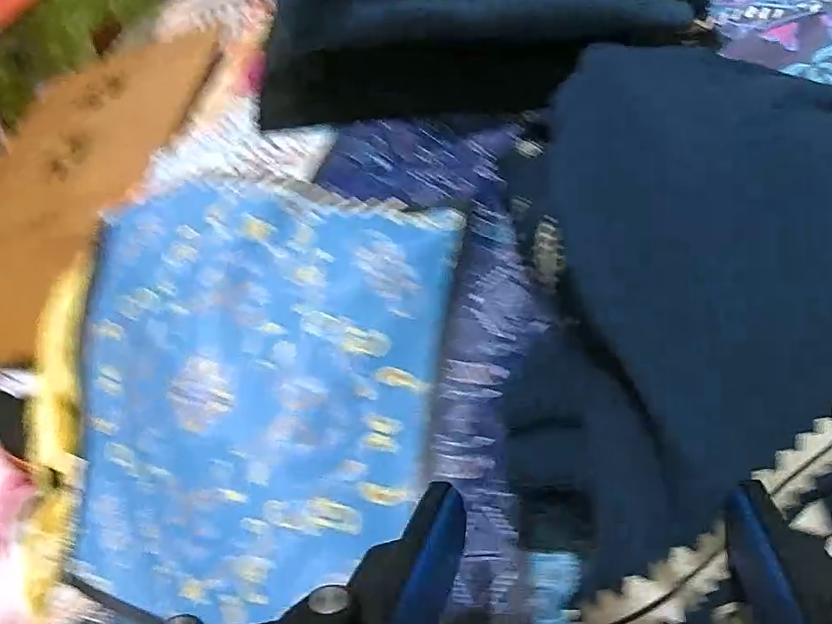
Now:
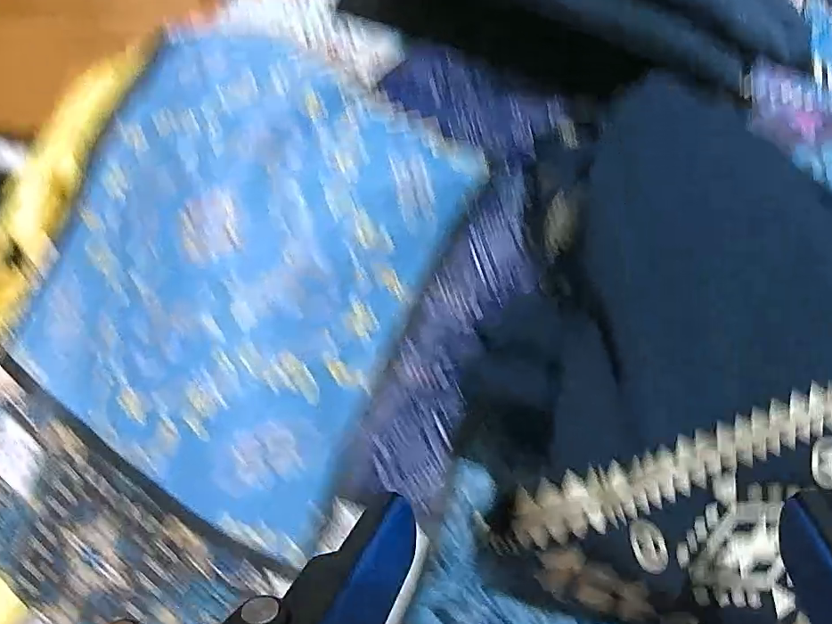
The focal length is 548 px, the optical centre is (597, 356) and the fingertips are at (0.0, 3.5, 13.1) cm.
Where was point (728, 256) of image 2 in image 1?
[731, 213]
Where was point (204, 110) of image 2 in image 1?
[159, 282]
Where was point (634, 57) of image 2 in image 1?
[565, 42]
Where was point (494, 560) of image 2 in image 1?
out of view
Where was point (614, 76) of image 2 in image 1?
[558, 70]
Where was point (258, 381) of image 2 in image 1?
[295, 532]
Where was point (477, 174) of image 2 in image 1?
[452, 226]
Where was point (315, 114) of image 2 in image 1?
[263, 237]
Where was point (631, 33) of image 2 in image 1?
[550, 19]
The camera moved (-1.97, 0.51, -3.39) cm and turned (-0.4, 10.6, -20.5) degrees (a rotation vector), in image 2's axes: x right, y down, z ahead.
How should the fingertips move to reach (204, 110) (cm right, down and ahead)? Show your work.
Same point in image 1: (159, 282)
Lens distortion: large, but it mostly cancels out here
Corrected for the turn = (159, 282) rotated by (0.4, -10.6, 20.5) degrees = (33, 67)
Shift in x = 33 - 204 = -171 px
Pixels from centre = 33 - 597 = -564 px
Depth = (focal length × move right - pixels from centre × move ahead) / shift = (548 × (-1.97) - (-564) × (-3.39)) / (-171) = (-1079.56 - 1911.96) / (-171) = -2991.52 / (-171) = 17.5 cm
Right of the camera ≈ -17.1 cm
Down from the camera ≈ -10.7 cm
Offset = (right, down, depth) - fingertips = (-17.1, -10.7, 17.5) - (0.0, 3.5, 13.1) = (-17.1, -14.2, 4.4) cm
If I closed now, would that point be between the fingertips? no
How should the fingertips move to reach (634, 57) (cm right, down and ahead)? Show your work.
Same point in image 1: (565, 42)
Lens distortion: too large to triangulate
Depth by eye ≈ 25.0 cm
Right of the camera ≈ 1.9 cm
Down from the camera ≈ -15.3 cm
Offset = (right, down, depth) - fingertips = (1.9, -15.3, 25.0) - (0.0, 3.5, 13.1) = (1.9, -18.8, 11.9) cm
If I closed now, would that point be between the fingertips? no
